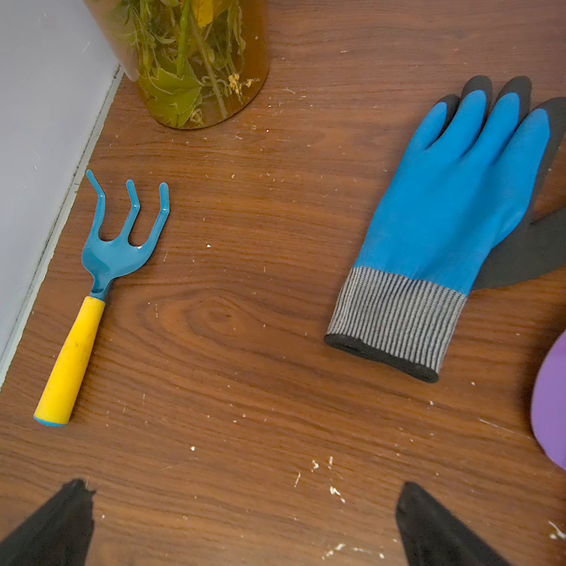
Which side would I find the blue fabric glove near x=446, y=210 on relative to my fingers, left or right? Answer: I'd say right.
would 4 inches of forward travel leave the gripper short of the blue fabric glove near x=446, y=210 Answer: yes
